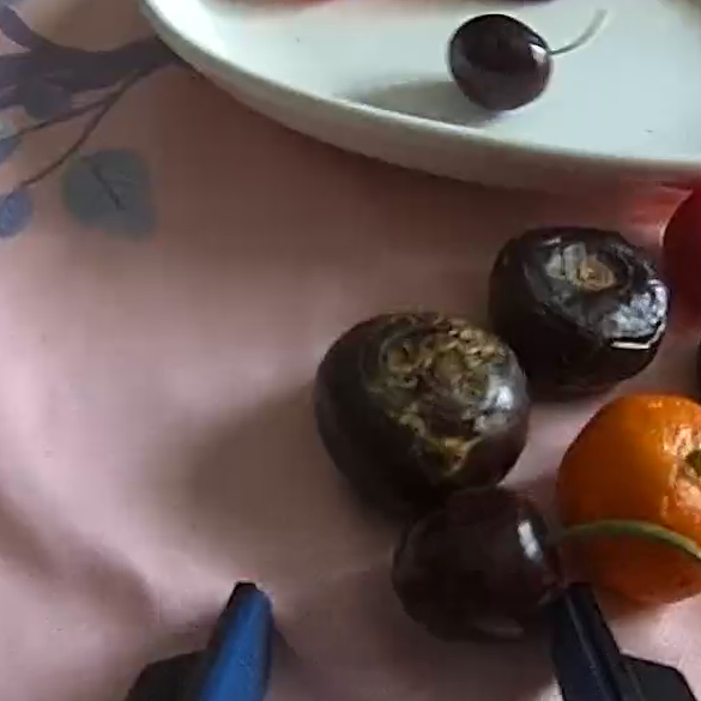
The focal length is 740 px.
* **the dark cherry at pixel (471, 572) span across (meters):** 0.026
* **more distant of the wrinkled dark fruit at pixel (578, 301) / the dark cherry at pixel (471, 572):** wrinkled dark fruit
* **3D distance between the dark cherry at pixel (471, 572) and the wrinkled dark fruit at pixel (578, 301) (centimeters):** 6.2
